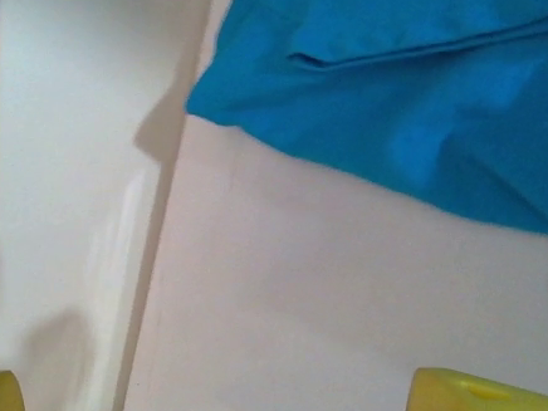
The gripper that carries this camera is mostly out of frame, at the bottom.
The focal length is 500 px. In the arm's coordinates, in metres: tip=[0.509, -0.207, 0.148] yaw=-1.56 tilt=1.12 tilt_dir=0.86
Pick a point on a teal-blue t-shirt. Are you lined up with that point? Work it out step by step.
Teal-blue t-shirt: pixel (431, 37)
Where the gripper would land if lowered vertically: (533, 353)
Gap right in the picture: about -0.008 m
Gap up in the picture: about 0.108 m
Picture right, in the arm's axes = (cos(yaw), sin(yaw)) = (cos(-1.56), sin(-1.56)) = (0.011, -1.000)
Picture up, in the arm's axes = (-sin(yaw), cos(yaw)) = (1.000, 0.011)
Move = gap right * picture right + gap up * picture up = -0.008 * (0.011, -1.000) + 0.108 * (1.000, 0.011) = (0.108, 0.009) m
New position = tip + move = (0.509, -0.207) + (0.108, 0.009) = (0.617, -0.198) m
Length of the move = sqrt(0.108^2 + 0.009^2) = 0.108 m
Lined up (within 0.02 m)? 0.108 >= 0.02, so no
